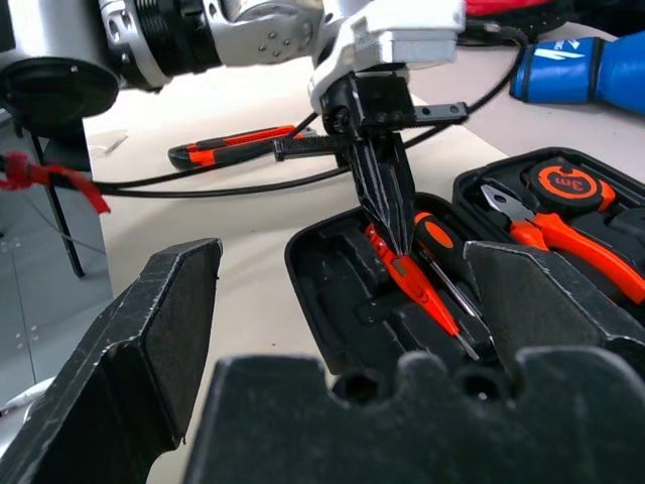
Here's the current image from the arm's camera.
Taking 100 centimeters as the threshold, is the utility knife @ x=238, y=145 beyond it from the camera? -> no
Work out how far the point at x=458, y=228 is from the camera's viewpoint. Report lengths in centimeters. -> 29.1 centimeters
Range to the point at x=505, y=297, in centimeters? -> 8.5 centimeters
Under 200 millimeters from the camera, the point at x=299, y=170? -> no
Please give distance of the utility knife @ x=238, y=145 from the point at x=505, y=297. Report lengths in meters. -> 0.361 meters
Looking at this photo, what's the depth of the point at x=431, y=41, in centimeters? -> 18.6 centimeters
